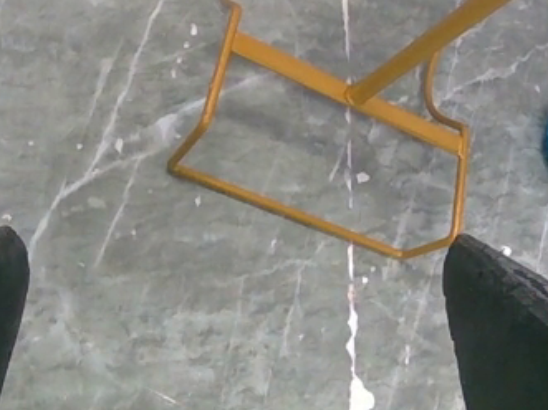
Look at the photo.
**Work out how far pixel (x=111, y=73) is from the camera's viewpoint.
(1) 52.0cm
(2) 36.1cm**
2

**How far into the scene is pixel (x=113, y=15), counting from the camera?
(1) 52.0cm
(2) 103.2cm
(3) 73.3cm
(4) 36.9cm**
4

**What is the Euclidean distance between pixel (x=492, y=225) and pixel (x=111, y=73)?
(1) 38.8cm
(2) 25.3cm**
2

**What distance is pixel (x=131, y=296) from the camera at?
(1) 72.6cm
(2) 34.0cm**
2

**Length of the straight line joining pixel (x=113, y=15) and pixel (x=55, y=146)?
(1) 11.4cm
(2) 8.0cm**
2

